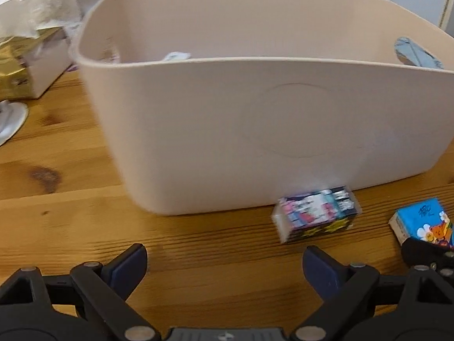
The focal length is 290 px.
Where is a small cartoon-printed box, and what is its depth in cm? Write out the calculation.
Location: (317, 215)
Endpoints: (311, 192), (320, 233)
Size in pixels = sqrt((320 - 311)^2 + (233 - 192)^2) = 42 px
True size: about 2.7 cm
Distance = focal length * true size / size in pixels = 290 * 2.7 / 42 = 18.6 cm
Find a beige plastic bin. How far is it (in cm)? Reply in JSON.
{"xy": [265, 112], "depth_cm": 12.4}
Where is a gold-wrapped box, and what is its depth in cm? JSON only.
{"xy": [11, 69], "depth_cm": 25.8}
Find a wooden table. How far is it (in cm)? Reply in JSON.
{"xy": [31, 198], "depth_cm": 20.0}
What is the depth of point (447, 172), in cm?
23.6
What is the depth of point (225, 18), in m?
0.267
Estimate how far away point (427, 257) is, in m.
0.140
